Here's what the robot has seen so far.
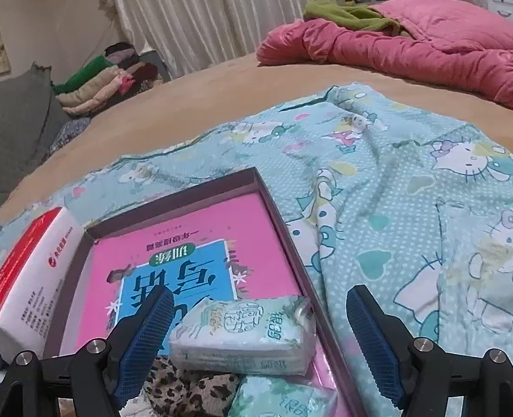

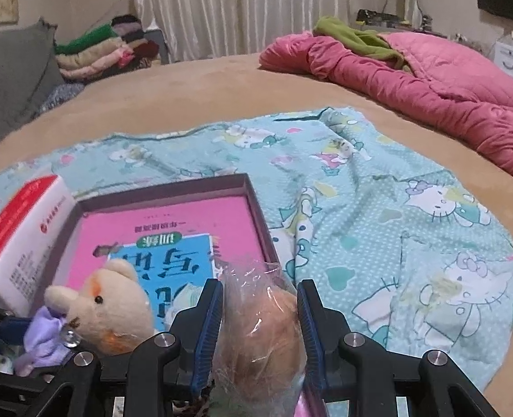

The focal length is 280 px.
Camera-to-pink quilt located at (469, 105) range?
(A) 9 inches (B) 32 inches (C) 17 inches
C
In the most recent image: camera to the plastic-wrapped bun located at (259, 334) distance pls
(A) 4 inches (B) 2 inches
A
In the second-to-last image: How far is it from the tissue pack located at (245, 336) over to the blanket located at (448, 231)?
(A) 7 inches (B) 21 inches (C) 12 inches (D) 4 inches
A
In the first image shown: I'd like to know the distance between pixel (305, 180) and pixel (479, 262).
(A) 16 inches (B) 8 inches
B
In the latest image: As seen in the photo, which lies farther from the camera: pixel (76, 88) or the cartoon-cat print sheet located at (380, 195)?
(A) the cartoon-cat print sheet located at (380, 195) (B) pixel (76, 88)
B
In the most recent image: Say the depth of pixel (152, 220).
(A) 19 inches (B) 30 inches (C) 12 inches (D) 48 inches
C
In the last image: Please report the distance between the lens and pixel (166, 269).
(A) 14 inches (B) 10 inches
B
